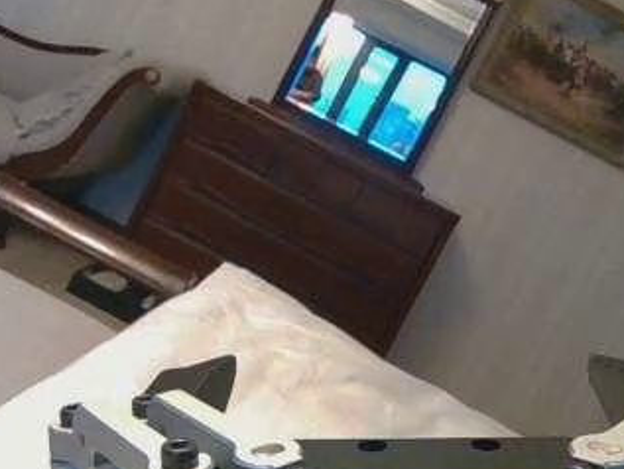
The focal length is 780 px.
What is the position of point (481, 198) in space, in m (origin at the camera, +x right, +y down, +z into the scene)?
(0.749, -0.164, 3.379)

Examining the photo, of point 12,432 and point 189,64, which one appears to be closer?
point 12,432

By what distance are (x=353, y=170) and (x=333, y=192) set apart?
111mm

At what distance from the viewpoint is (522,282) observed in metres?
3.410

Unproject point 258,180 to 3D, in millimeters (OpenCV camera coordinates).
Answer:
(-198, -210, 2978)

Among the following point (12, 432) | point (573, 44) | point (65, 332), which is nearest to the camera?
point (12, 432)

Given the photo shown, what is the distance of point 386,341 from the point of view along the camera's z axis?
301.7 centimetres

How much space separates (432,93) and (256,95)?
766mm

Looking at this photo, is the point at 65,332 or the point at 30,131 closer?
the point at 65,332

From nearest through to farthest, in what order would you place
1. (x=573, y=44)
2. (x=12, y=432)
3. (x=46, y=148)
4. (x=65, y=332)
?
(x=12, y=432) < (x=65, y=332) < (x=46, y=148) < (x=573, y=44)

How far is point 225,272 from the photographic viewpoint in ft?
5.182

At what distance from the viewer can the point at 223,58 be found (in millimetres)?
3398

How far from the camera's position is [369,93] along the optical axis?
3339mm

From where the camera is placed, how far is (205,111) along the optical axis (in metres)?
2.967

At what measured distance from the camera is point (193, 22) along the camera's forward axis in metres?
3.390

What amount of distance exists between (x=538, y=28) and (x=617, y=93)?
0.447 meters

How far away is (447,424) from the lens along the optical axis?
1.360 meters

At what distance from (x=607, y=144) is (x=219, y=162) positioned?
1676 millimetres

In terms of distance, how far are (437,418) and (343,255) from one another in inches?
64.86

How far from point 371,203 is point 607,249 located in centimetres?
117.2

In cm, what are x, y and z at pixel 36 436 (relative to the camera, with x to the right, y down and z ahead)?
(-26.5, 19.4, 78.1)

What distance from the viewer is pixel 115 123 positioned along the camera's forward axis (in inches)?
112.81

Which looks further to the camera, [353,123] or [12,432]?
[353,123]
